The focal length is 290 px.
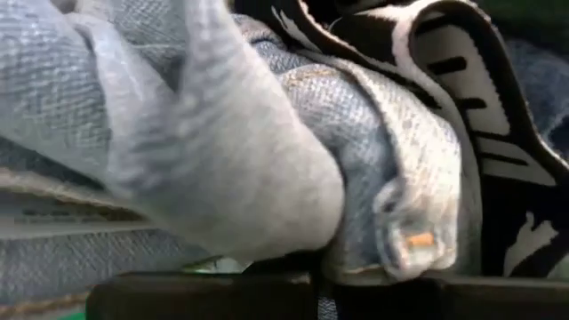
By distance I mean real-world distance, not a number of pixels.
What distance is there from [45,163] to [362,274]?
2.86 inches

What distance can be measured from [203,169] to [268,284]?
0.111ft

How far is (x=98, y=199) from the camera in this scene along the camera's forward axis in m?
0.064

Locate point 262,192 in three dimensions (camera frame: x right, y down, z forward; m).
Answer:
(-0.005, 0.006, 0.063)

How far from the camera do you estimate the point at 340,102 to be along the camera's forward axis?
6.9cm

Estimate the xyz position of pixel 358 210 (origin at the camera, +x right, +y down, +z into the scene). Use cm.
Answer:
(1.6, 1.1, 6.6)

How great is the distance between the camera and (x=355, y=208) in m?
0.066

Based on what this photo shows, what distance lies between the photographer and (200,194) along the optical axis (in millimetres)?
63

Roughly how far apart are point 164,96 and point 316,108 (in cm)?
3.4

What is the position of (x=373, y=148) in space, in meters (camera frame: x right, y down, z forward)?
(0.020, -0.003, 0.067)

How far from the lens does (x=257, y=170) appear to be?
62 millimetres

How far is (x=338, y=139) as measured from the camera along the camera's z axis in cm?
6.8

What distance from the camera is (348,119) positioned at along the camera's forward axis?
6.8 centimetres

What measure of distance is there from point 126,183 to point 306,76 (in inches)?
1.88

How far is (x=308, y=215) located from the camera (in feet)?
0.218

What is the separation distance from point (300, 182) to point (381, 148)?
2.0cm

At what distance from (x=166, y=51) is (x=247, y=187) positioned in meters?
0.034

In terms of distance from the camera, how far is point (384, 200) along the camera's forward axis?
0.210 feet
